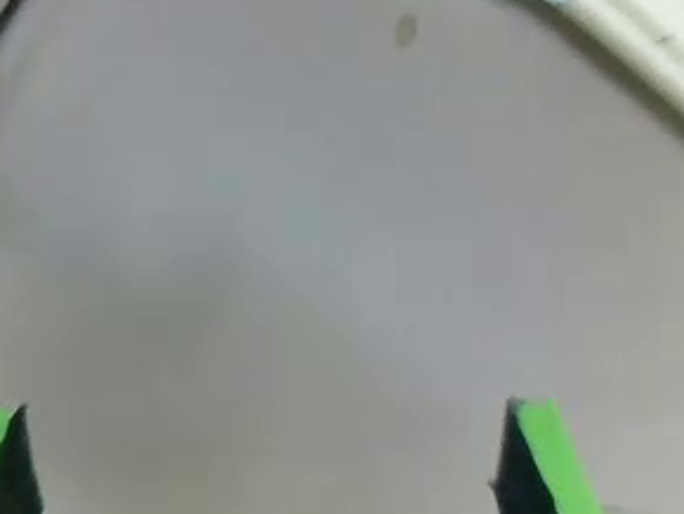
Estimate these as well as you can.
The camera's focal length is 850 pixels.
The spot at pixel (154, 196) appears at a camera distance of 38.5 centimeters.
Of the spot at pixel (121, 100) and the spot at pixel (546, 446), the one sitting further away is the spot at pixel (121, 100).
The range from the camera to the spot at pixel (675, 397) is 41.9 centimeters.
